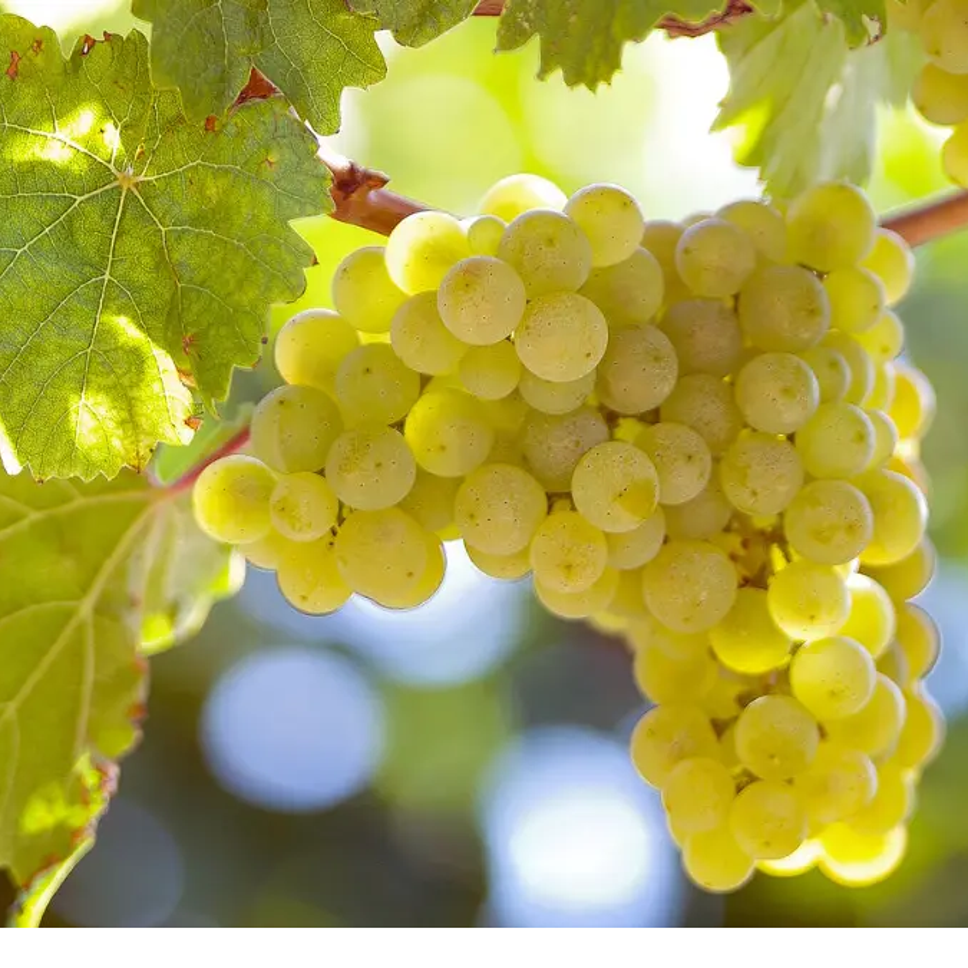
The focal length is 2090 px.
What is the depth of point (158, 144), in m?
0.331
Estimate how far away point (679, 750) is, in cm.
38.6
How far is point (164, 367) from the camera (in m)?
0.339
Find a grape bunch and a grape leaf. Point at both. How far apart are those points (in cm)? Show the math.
Grape bunch: at (638, 486), depth ≈ 34.5 cm
Grape leaf: at (76, 247), depth ≈ 33.3 cm
Gap in the image plane ≈ 9.7 cm
Depth gap = 34.5 - 33.3 = 1.2 cm
Distance = √(gap in the image plane² + depth gap²) = √(9.7² + 1.2²) = 9.8 cm
